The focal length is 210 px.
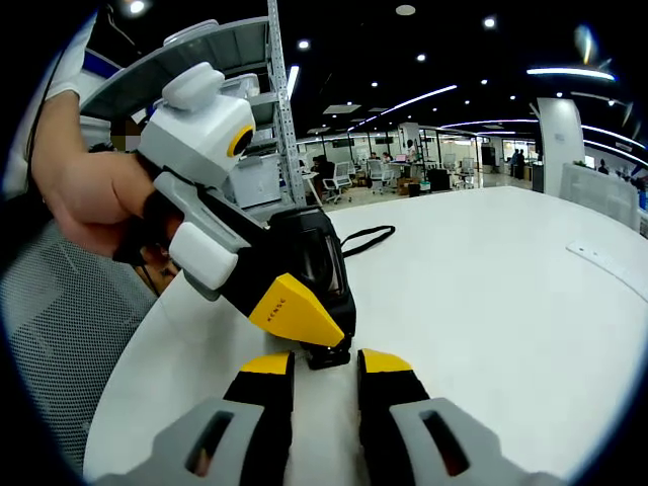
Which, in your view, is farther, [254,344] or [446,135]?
[446,135]

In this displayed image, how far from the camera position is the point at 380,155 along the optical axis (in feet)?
16.92

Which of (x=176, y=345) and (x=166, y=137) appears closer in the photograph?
(x=166, y=137)

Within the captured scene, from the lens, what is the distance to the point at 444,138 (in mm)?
4821

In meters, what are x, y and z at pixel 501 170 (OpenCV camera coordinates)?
(4.938, -2.251, 4.245)

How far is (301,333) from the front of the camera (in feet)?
0.32

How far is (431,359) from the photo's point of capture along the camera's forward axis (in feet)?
0.35

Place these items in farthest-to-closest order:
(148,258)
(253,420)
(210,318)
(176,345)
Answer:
(210,318), (176,345), (148,258), (253,420)

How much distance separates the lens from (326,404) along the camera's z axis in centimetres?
9.3

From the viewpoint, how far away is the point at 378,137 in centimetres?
511.9

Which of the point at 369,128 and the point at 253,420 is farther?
the point at 369,128

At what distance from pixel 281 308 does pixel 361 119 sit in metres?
6.19

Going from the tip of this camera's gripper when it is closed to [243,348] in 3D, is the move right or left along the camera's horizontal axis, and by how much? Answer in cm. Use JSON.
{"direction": "left", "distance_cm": 6.6}

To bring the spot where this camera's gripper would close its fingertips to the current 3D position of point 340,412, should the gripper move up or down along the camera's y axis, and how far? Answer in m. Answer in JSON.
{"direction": "down", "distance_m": 0.022}

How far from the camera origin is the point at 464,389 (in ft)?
0.26

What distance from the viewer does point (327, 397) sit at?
9.7cm

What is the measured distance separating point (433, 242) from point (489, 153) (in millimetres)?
6680

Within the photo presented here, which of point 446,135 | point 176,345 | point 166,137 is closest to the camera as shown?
point 166,137

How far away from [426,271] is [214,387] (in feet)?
0.69

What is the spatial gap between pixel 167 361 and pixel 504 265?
1.107 ft

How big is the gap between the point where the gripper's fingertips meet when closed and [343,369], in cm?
1.6

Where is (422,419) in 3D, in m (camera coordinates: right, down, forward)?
(0.029, 0.052, 0.045)

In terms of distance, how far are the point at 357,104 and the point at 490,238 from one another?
5.53 m

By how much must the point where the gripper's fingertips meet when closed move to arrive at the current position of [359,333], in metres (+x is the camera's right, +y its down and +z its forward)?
(0.019, -0.003, 0.016)

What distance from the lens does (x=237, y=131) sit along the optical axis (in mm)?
117

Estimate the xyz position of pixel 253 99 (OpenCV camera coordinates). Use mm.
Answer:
(-318, -652, 721)

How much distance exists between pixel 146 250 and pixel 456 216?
455 mm
